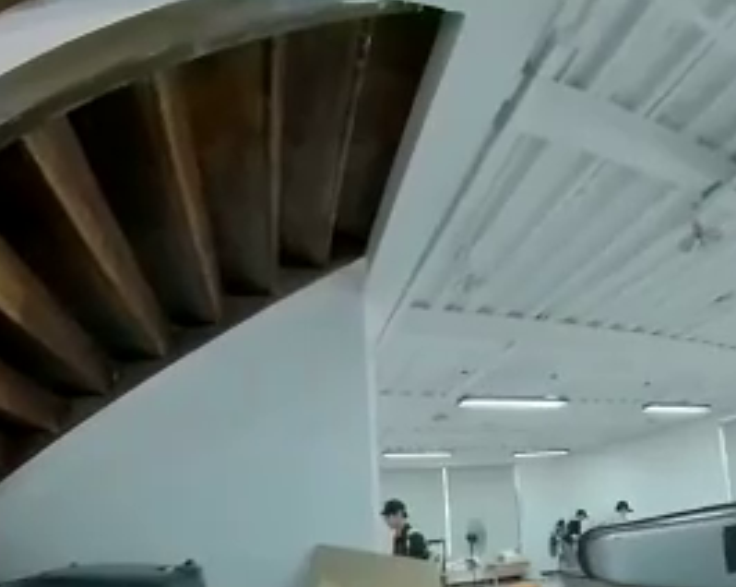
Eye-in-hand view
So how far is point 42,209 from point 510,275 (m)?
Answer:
From point 42,209 to point 510,275 it is 2.32 meters.
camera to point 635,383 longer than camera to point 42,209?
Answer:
Yes
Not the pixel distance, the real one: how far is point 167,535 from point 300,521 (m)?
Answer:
The real-world distance between point 167,535 and point 300,521 is approximately 0.56 meters.
